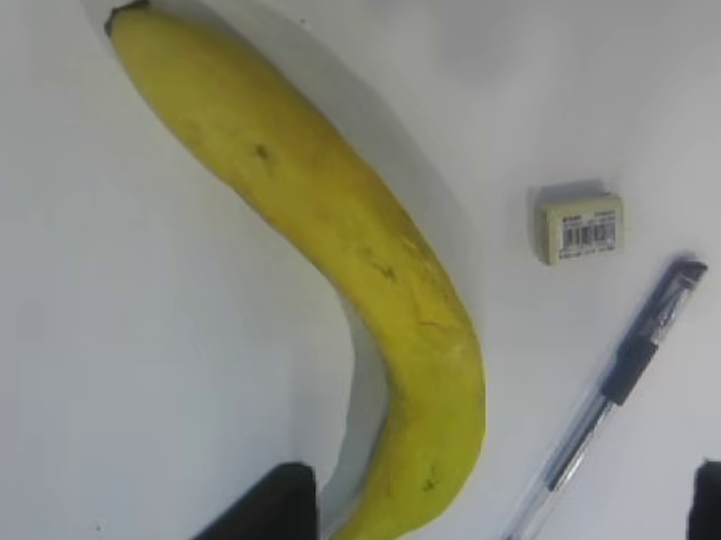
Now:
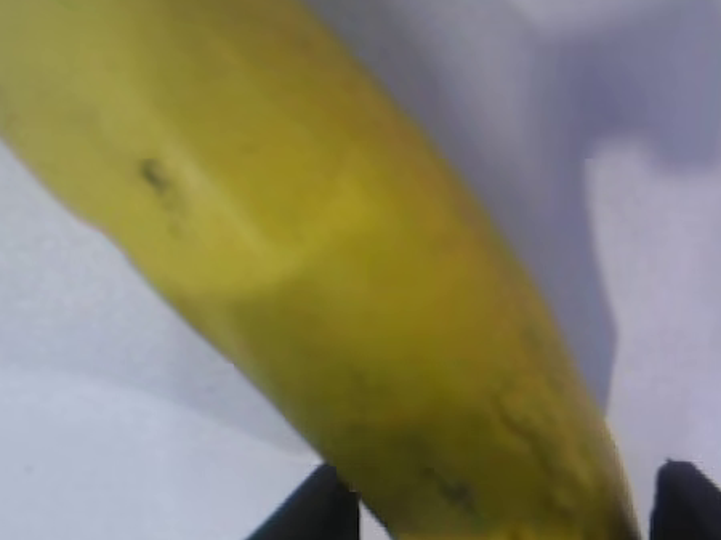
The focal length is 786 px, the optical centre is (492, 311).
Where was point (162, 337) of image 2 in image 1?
[207, 244]
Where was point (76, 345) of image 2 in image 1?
[162, 249]
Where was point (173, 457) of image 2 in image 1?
[206, 313]
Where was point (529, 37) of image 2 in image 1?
[381, 97]
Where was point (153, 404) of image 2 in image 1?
[198, 282]
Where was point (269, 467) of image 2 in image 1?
[257, 317]
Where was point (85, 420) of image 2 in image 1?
[162, 293]
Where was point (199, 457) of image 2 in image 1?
[220, 313]
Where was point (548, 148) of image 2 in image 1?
[392, 146]
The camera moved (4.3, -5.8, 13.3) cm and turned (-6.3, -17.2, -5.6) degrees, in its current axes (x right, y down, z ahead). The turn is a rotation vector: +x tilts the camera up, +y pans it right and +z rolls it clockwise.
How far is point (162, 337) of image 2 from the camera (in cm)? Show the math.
Same point in image 1: (207, 244)
Lens distortion: small
Corrected for the turn = (207, 244) rotated by (6.3, 17.2, 5.6) degrees = (463, 147)
Parallax in x = 463 - 162 = 301 px
Pixels from centre = 463 - 492 = -29 px
Depth = (focal length * move right - pixels from centre * move ahead) / parallax = (786 * 4.3 - (-29) * 13.3) / 301 = (3379.8 - (-385.7)) / 301 = 3765.5 / 301 = 12.5 cm
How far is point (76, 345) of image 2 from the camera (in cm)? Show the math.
Same point in image 1: (162, 249)
Lens distortion: small
Corrected for the turn = (162, 249) rotated by (6.3, 17.2, 5.6) degrees = (423, 149)
Parallax in x = 423 - 76 = 347 px
Pixels from centre = 423 - 492 = -69 px
Depth = (focal length * move right - pixels from centre * move ahead) / parallax = (786 * 4.3 - (-69) * 13.3) / 347 = (3379.8 - (-917.7)) / 347 = 4297.5 / 347 = 12.4 cm
